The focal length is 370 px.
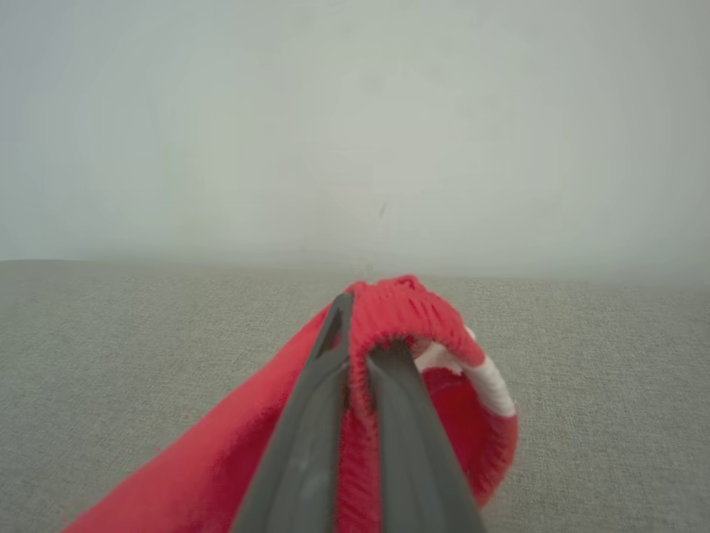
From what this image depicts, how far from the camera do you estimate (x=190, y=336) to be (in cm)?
27.3

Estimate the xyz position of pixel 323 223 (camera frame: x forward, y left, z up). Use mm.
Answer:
(465, 38, 55)

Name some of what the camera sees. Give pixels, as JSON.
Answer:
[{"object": "garment", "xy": [218, 459]}]

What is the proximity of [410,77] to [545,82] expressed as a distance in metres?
0.122

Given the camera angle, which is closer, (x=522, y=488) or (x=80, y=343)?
(x=522, y=488)

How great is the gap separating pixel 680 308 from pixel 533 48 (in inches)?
9.54

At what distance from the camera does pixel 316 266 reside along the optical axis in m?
0.502

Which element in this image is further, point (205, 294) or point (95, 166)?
point (95, 166)

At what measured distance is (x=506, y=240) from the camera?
1.350ft

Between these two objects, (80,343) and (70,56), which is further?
(70,56)

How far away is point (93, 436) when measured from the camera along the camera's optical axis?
0.677ft

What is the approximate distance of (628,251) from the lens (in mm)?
377

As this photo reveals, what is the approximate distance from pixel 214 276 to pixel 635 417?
1.118 ft

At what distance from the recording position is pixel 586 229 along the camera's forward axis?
1.243 feet

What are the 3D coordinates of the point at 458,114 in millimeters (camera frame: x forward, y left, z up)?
(358, -101, 148)

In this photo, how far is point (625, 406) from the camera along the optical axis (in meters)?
0.166

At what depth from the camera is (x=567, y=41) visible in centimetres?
30.4

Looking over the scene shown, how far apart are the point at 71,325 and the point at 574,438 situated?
38.4 cm
